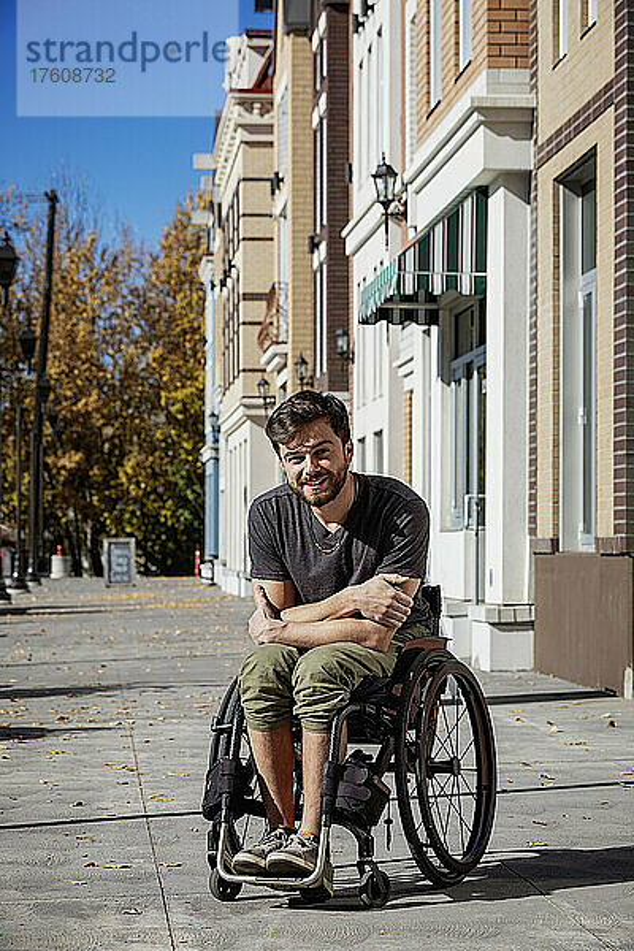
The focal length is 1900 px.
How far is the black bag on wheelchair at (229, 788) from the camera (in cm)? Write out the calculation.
Endpoints: (217, 760), (216, 819)
Real span ≈ 19.3 cm
Apparent span = sqrt((217 - 216)^2 + (819 - 760)^2) = 59 px
Distance from the camera = focal length * real span / apparent span = 1900 * 19.3 / 59 = 621.5 cm
